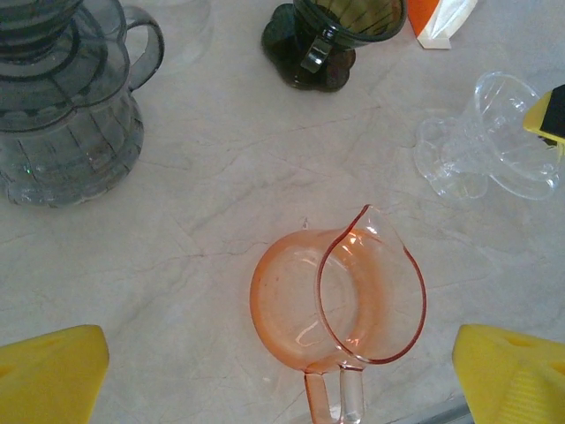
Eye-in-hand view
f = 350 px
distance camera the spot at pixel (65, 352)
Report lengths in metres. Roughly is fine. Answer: 0.08 metres
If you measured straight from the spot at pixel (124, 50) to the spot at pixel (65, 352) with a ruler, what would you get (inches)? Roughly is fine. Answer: 6 inches
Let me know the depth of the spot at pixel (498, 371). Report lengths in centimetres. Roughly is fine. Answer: 8 centimetres
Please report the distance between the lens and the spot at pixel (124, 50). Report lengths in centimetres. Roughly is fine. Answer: 17 centimetres
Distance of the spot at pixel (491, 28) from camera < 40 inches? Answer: yes
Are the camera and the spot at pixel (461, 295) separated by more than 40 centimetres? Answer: no
